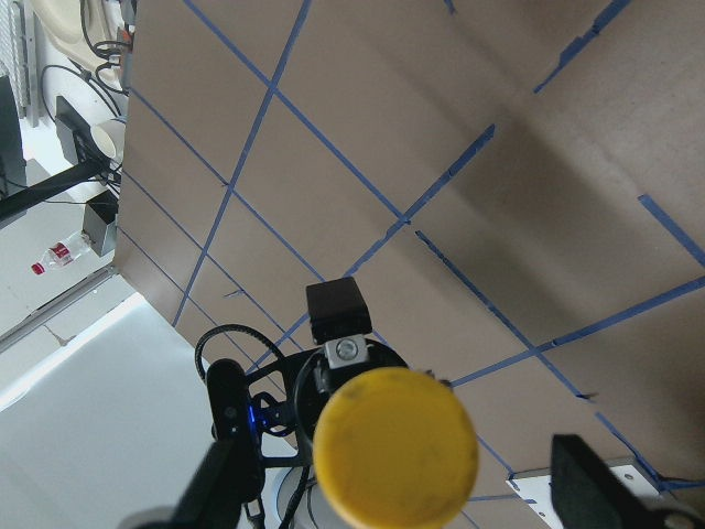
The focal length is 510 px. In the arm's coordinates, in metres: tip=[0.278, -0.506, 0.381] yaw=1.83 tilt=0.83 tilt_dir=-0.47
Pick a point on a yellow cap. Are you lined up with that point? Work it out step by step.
Yellow cap: pixel (394, 443)
Going straight down, the gripper lands at: (662, 76)
Offset right in the picture ≈ -0.013 m
Offset up in the picture ≈ -0.043 m
Picture right, in the arm's axes = (cos(yaw), sin(yaw)) = (cos(1.83), sin(1.83)) = (-0.256, 0.967)
Picture up, in the arm's axes = (-sin(yaw), cos(yaw)) = (-0.967, -0.256)
Move = offset right * picture right + offset up * picture up = -0.013 * (-0.256, 0.967) + (-0.043) * (-0.967, -0.256) = (0.045, -0.002) m
Goal = tip + move = (0.278, -0.506) + (0.045, -0.002) = (0.323, -0.508) m
Distance to move = sqrt(0.045^2 + (-0.002)^2) = 0.045 m
Lined up (within 0.02 m)? 0.045 >= 0.02, so no
